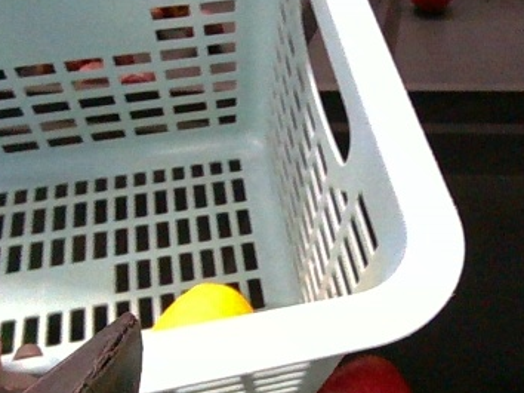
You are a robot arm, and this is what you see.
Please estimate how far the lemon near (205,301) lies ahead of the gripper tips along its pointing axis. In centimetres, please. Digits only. 18
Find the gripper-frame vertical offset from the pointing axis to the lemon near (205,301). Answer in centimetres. down: 14
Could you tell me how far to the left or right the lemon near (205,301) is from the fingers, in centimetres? left: 8
